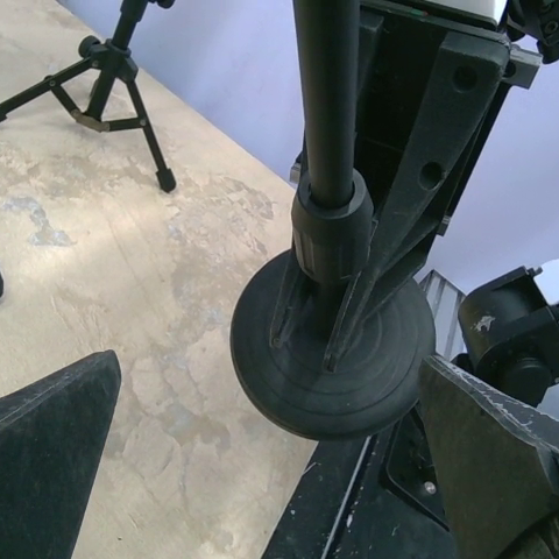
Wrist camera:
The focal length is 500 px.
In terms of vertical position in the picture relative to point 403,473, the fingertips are further up.
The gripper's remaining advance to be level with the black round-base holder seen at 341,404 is 3.7 centimetres.
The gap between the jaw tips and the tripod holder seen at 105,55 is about 38.9 centimetres.
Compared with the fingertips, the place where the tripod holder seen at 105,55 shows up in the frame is higher.
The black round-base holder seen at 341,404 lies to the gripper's right.
